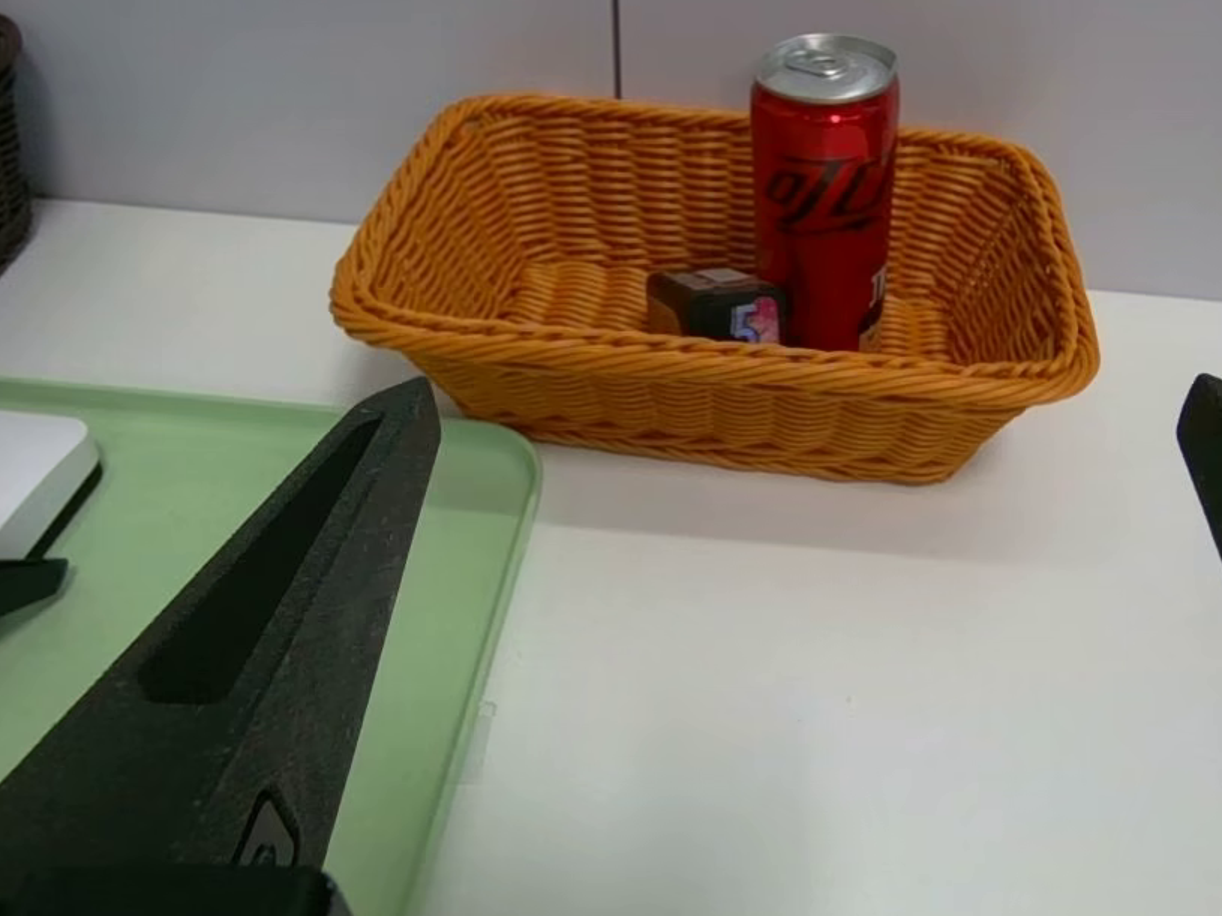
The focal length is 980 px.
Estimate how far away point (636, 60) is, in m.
0.473
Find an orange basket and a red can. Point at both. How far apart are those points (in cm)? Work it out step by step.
Orange basket: pixel (557, 194), depth ≈ 50.5 cm
Red can: pixel (823, 78), depth ≈ 35.5 cm
Gap in the image plane ≈ 12.3 cm
Depth gap = 50.5 - 35.5 = 15.0 cm
Total distance = sqrt(gap in the image plane^2 + depth gap^2) = sqrt(12.3^2 + 15.0^2) = 19.4 cm
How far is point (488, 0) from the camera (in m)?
0.458
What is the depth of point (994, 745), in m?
0.340
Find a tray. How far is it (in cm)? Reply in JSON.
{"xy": [197, 453], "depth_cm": 42.0}
